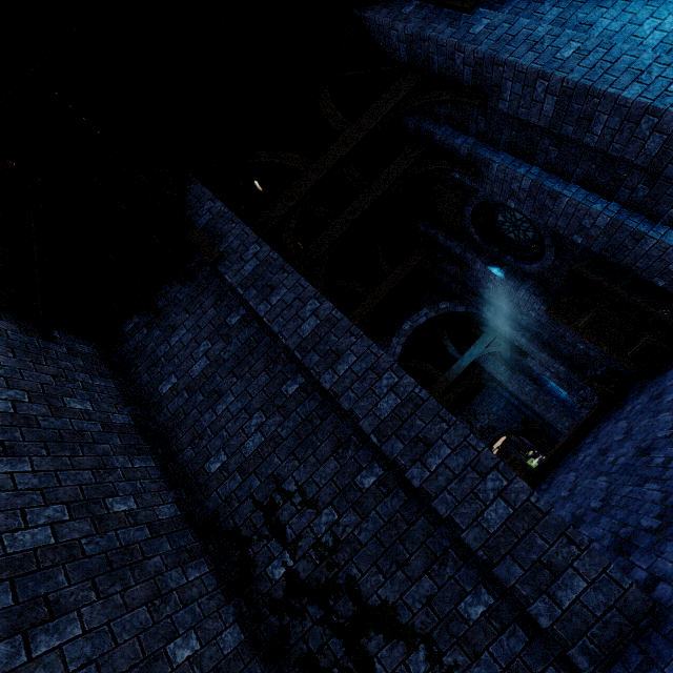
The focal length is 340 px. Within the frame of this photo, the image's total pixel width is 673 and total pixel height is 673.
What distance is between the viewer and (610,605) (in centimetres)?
284

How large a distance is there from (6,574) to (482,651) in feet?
13.4

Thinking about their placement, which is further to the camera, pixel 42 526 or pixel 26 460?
pixel 26 460

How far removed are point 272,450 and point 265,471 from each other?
0.27 m

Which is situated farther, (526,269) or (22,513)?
(526,269)

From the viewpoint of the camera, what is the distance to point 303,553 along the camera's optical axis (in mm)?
3947

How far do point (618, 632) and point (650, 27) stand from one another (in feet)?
24.4

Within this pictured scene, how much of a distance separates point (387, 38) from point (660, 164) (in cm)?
509

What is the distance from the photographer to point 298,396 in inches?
181

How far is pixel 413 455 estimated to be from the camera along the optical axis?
12.0 ft

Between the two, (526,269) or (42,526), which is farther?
(526,269)

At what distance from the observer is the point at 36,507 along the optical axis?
304cm

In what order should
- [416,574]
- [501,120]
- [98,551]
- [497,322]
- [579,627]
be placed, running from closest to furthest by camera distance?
[579,627]
[98,551]
[416,574]
[501,120]
[497,322]

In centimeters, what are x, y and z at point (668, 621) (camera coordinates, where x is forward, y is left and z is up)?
(262, -258, -222)

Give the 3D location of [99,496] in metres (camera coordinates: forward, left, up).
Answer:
(3.61, 2.54, -1.72)

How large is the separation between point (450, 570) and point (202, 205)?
6.44m

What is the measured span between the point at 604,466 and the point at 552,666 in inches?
162

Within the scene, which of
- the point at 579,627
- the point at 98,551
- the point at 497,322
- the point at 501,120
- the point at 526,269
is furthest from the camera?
the point at 497,322

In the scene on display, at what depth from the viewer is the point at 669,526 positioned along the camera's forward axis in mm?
3443

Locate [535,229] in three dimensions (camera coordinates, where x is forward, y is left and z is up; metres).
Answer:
(7.84, -4.64, 2.49)

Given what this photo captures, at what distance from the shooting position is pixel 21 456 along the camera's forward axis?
3291 mm

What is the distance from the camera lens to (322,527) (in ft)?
13.1

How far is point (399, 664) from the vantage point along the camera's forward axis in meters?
3.36
